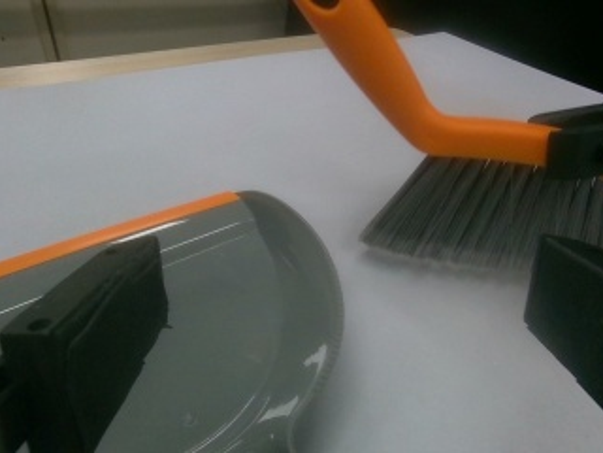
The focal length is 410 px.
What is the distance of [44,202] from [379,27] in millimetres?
202

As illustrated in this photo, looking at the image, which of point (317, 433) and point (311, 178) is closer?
point (317, 433)

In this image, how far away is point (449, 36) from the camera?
0.64m

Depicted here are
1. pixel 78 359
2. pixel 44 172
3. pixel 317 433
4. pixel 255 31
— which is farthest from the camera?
pixel 255 31

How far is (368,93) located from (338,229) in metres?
0.09

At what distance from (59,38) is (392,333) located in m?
1.46

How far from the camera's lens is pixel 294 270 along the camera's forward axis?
212 millimetres

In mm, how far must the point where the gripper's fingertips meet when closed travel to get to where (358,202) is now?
164

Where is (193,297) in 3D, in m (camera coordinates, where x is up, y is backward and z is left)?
(-0.034, -0.194, 0.051)

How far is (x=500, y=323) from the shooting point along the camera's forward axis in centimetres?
21.0

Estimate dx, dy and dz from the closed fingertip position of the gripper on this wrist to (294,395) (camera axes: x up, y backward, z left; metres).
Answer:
(-0.061, -0.053, 0.013)

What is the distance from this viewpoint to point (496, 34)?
2.771 ft

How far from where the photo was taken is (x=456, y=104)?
43.0 centimetres

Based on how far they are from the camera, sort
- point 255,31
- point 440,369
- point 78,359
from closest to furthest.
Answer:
point 78,359 → point 440,369 → point 255,31

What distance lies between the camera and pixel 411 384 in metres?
0.18

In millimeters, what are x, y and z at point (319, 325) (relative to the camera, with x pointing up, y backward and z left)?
(-46, -188, -8)

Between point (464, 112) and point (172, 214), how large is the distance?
0.32 m

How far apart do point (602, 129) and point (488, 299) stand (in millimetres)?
99

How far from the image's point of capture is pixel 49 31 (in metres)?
1.22

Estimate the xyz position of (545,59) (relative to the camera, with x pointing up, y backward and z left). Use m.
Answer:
(0.323, -0.780, -0.472)

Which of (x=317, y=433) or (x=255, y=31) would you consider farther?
(x=255, y=31)

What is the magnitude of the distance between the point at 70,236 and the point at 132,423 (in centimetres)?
11.2

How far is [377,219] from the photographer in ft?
0.79

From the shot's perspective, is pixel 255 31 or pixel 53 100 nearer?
pixel 53 100

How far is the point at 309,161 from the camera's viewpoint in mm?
304

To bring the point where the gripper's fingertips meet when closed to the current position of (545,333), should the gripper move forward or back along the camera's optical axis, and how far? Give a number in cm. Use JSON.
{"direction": "back", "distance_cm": 3.0}

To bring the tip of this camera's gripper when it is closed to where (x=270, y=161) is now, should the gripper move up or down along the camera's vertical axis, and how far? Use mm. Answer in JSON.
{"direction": "up", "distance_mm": 55}
